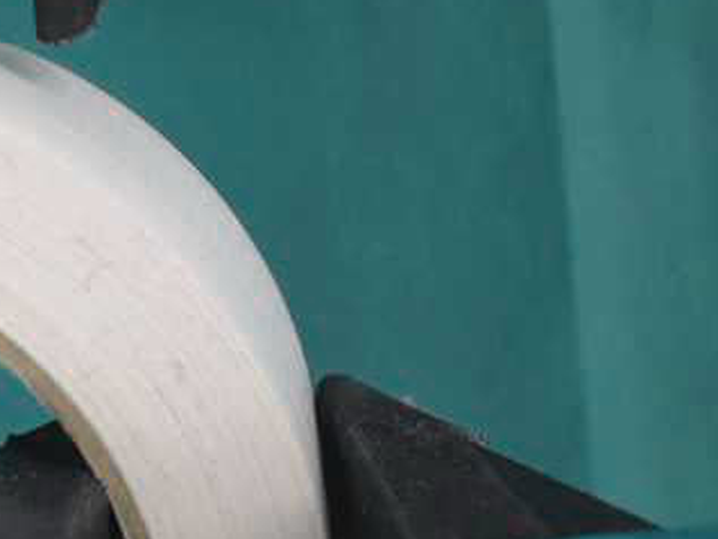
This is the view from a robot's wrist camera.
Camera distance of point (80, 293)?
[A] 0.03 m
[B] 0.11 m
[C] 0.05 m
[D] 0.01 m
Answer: [B] 0.11 m
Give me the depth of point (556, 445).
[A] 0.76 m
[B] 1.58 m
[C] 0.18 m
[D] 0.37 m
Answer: [D] 0.37 m
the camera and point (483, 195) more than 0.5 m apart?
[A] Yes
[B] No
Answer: [B] No
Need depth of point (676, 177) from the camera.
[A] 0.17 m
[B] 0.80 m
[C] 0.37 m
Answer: [C] 0.37 m
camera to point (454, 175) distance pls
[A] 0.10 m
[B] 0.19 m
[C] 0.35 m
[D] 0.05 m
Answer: [C] 0.35 m
